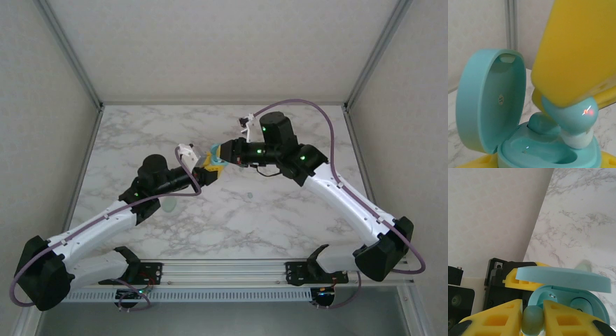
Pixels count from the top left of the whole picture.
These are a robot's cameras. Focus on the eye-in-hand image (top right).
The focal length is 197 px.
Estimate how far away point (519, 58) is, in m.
0.091
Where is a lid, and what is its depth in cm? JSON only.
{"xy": [485, 102], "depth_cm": 7.8}
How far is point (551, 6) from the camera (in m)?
0.702
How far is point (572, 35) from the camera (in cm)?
5.1
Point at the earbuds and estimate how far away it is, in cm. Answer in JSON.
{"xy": [574, 118], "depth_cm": 6.1}
